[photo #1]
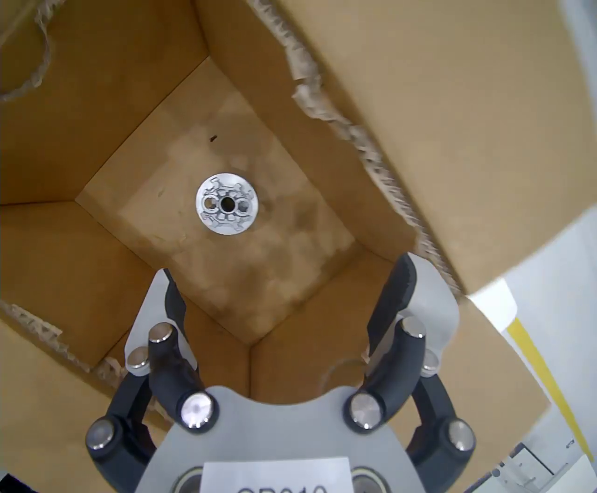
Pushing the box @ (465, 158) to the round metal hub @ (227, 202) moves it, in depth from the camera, farther
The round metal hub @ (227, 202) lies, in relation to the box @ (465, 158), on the left side of it in the image.
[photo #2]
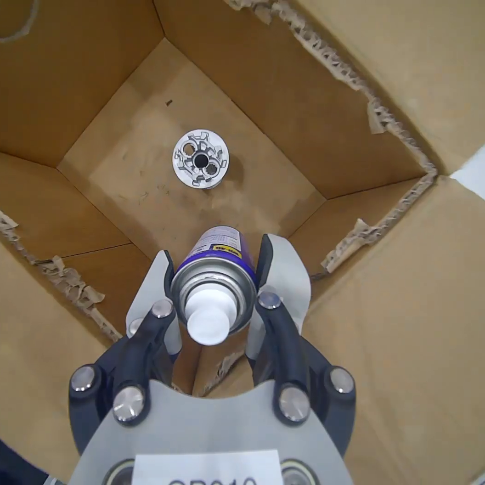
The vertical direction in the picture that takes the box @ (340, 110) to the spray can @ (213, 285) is down.
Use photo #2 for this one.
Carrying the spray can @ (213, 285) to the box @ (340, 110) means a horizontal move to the right in the frame.
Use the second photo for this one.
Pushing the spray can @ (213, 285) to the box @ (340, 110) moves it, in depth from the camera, farther
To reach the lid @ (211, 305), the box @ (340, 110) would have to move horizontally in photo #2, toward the left.
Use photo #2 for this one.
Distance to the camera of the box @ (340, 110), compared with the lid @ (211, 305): farther.
